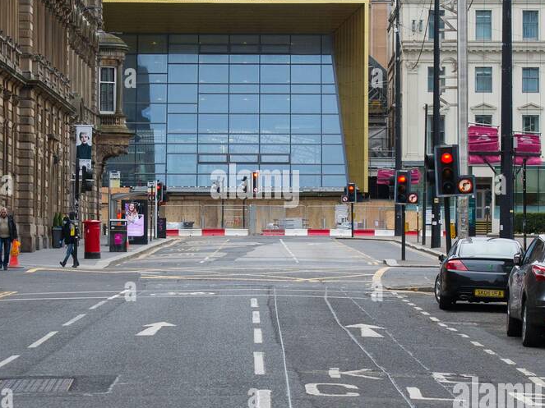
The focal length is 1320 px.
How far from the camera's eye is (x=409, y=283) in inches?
1406

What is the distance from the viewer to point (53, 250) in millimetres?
60937

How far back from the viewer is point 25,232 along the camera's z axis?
5760cm

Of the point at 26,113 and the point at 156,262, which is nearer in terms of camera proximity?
the point at 156,262

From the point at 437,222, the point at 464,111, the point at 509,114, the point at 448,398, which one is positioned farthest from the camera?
the point at 437,222

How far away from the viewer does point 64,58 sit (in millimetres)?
71734

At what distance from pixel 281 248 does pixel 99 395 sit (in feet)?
176

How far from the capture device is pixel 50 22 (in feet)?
218

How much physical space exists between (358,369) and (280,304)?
1109 centimetres

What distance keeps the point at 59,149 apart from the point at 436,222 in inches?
845

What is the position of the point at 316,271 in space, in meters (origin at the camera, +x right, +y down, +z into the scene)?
(1.41, 2.14, 41.84)

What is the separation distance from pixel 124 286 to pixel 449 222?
604 inches

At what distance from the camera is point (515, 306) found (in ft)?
67.6

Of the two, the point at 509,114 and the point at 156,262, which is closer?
the point at 509,114

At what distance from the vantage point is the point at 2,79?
2148 inches

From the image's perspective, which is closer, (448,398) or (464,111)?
(448,398)

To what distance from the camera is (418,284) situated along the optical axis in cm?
3531

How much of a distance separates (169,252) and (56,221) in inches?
285

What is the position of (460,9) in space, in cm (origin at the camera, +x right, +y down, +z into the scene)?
(657, -679, 4623)

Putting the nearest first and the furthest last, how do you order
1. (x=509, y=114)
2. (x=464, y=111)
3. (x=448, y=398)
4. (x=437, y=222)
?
(x=448, y=398) < (x=509, y=114) < (x=464, y=111) < (x=437, y=222)

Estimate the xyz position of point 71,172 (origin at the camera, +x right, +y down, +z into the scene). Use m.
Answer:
(-11.24, -1.74, 73.52)

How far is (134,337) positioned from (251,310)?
5.50 meters

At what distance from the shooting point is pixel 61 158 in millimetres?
69152
